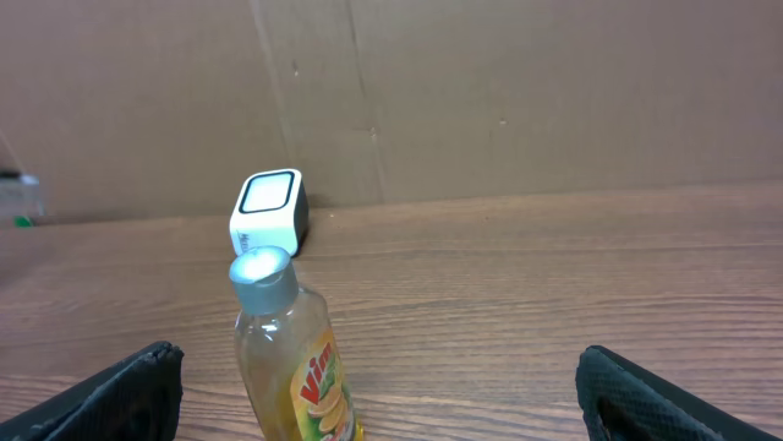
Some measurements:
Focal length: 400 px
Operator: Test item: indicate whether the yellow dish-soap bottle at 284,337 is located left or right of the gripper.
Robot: Left
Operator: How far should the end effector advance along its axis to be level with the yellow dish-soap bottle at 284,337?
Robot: Approx. 9.4 centimetres
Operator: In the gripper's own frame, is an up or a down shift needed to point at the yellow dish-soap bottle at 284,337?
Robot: Down
